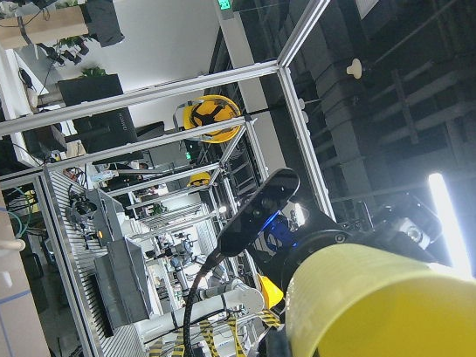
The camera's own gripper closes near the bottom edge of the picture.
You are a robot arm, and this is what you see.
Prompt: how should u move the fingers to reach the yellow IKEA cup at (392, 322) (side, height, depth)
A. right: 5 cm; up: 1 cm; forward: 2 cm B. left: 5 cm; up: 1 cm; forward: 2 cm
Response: A

